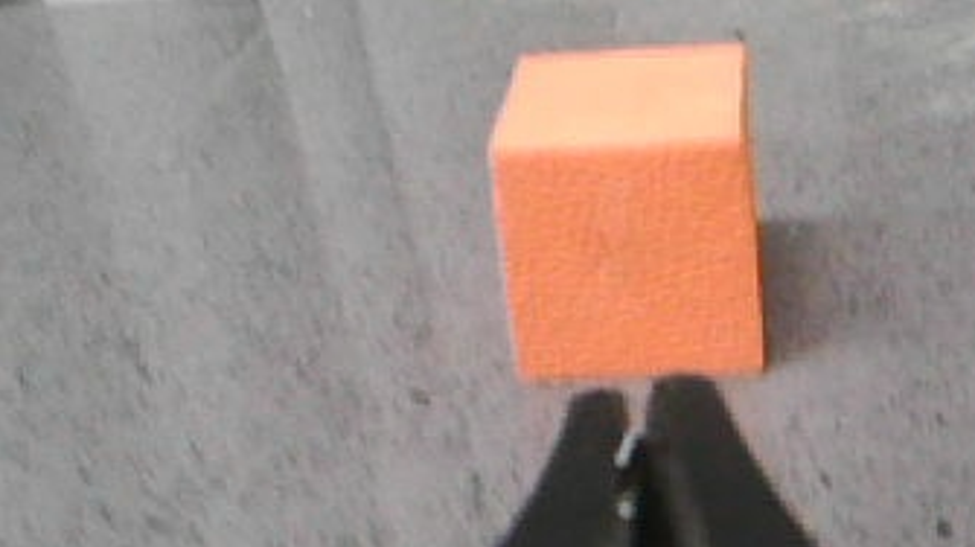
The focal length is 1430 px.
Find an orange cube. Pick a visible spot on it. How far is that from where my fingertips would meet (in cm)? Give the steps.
Where the fingertips would meet: pixel (673, 493), depth ≈ 11.7 cm
Orange cube: pixel (624, 184), depth ≈ 32.0 cm
Forward = object depth - fingertip depth = 32.0 - 11.7 = 20.3 cm
Right of the fingertips ≈ -0.6 cm
Down from the fingertips ≈ -1.3 cm
Total distance = sqrt(forward^2 + right^2 + down^2) = sqrt(20.3^2 + (-0.6)^2 + (-1.3)^2) = 20.4 cm
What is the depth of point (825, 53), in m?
0.539
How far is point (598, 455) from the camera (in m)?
0.098
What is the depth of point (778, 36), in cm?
56.5
